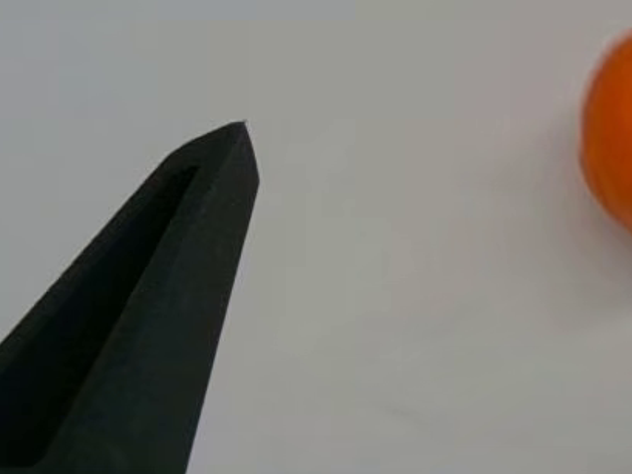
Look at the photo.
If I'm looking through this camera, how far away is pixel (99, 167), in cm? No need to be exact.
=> 38 cm
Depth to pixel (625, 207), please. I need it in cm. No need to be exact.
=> 26 cm
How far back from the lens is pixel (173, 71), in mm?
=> 371 mm
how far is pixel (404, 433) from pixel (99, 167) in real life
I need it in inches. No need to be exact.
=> 6 in
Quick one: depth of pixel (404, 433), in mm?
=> 332 mm
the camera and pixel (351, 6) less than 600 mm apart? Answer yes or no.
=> yes
